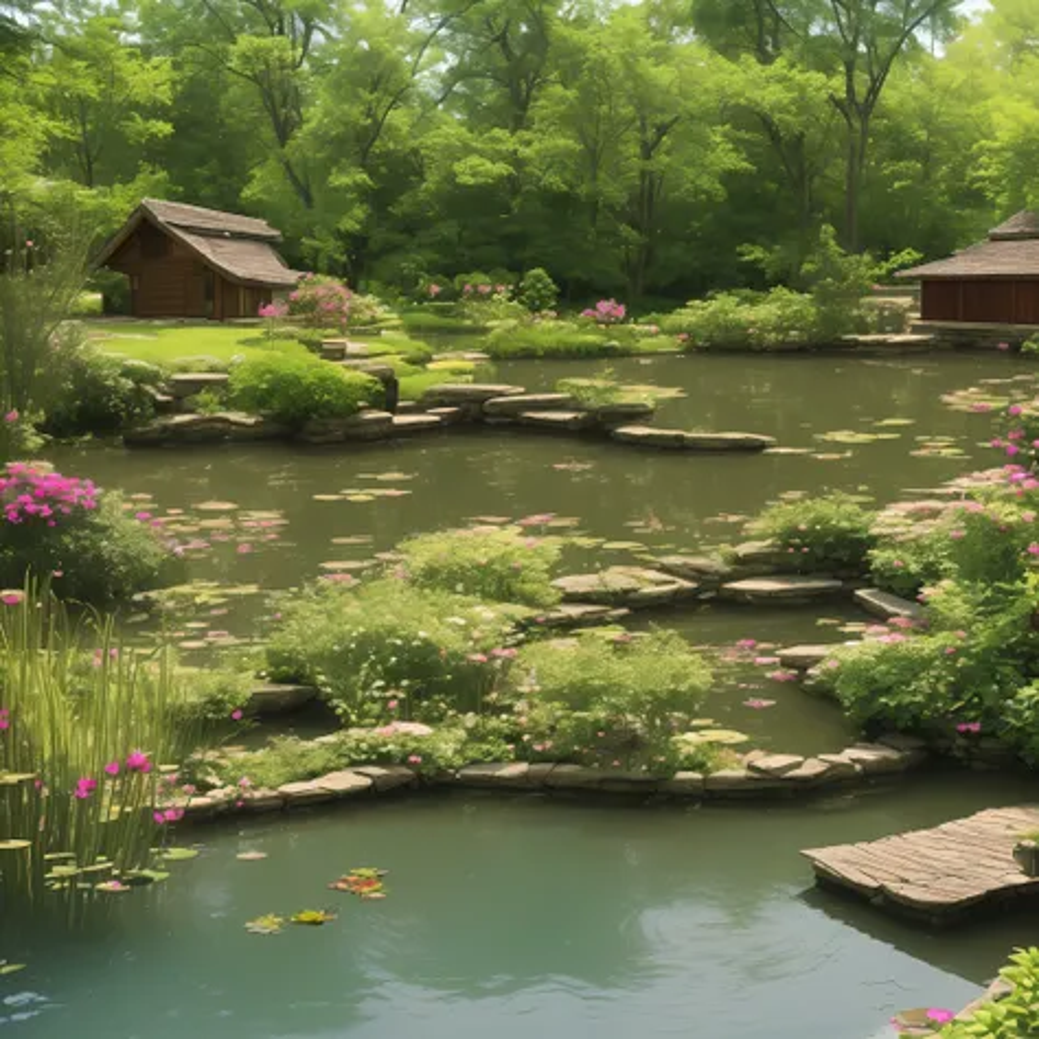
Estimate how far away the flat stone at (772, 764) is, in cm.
755.9
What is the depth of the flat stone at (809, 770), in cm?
753.9
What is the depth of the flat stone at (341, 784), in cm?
748.4
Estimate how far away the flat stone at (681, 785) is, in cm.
751.2
